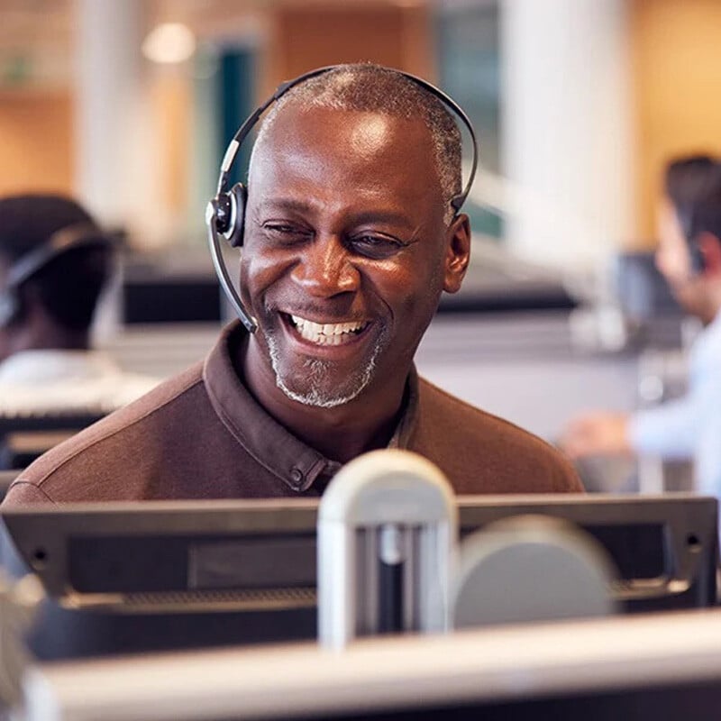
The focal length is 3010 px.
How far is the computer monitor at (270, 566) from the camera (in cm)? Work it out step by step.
Opposite edges: (13, 562), (715, 508)
Physical size ≈ 38.7 cm
Size in the image = √((715 - 13)² + (562 - 508)²) = 704 px
Depth = focal length × physical size / size in the image = 3010 × 38.7 / 704 = 165.5 cm
